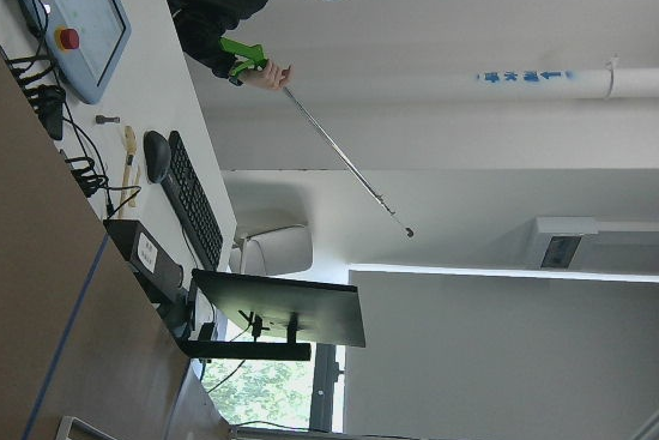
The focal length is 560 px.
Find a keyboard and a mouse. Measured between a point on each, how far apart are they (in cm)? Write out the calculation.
Keyboard: pixel (181, 185), depth ≈ 132.2 cm
Mouse: pixel (157, 149), depth ≈ 116.0 cm
Offset across the image ≈ 5.9 cm
Depth offset = 132.2 − 116.0 = 16.2 cm
Straight-line distance = √(offset across the image² + depth offset²) = √(5.9² + 16.2²) = 17.2 cm
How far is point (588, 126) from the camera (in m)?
2.271
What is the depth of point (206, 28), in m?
1.577
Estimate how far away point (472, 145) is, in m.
2.322
